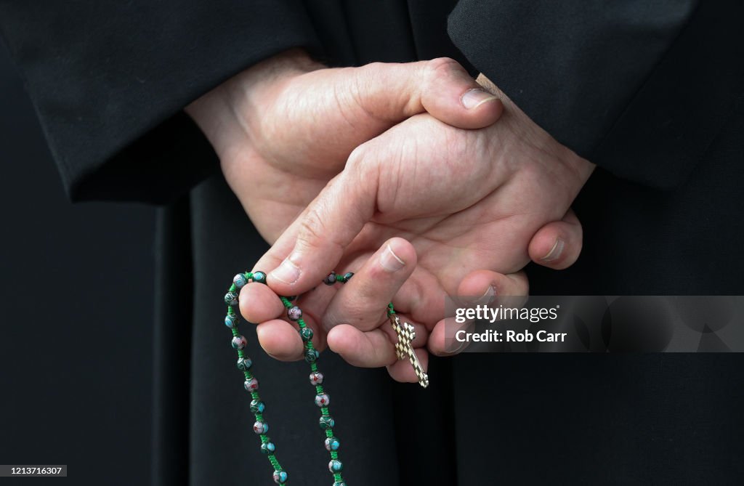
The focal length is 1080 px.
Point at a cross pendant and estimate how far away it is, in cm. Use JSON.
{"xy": [407, 347], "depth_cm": 51.8}
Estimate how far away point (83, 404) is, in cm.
70.2
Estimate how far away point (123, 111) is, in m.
0.546
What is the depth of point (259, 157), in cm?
56.6
